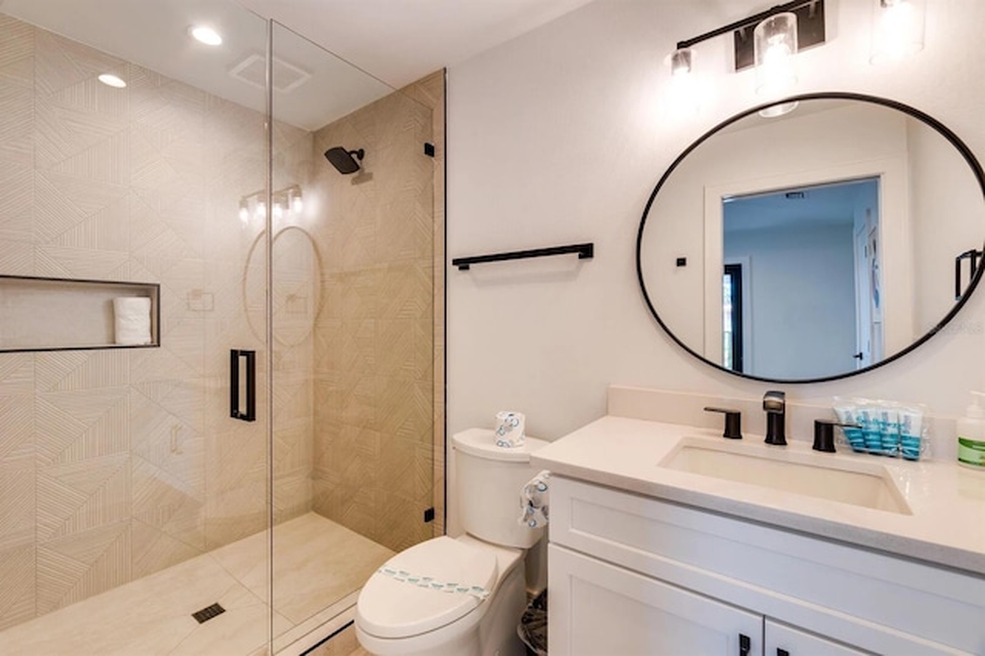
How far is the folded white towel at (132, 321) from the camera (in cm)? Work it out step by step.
Endpoints: (132, 296), (132, 346)
Physical size: about 21.9 cm
Apparent size = 346 - 296 = 50 px
Focal length: about 420 px
Distance = focal length * physical size / apparent size = 420 * 21.9 / 50 = 184.0 cm
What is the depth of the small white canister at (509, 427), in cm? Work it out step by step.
Endpoints: (509, 411), (509, 448)
Physical size: about 13.5 cm
Apparent size = 448 - 411 = 37 px
Distance = focal length * physical size / apparent size = 420 * 13.5 / 37 = 153.2 cm
